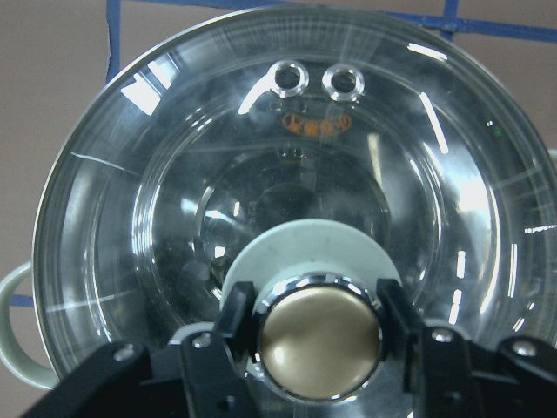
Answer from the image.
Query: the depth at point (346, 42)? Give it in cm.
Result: Maybe 18.8 cm.
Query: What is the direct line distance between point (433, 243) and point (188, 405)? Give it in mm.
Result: I'd say 184 mm.
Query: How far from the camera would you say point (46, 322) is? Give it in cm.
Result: It's about 18.3 cm away.
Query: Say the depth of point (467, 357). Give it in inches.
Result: 3.9 in from the camera.
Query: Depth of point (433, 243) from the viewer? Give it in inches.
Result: Maybe 9.1 in.
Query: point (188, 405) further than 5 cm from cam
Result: Yes
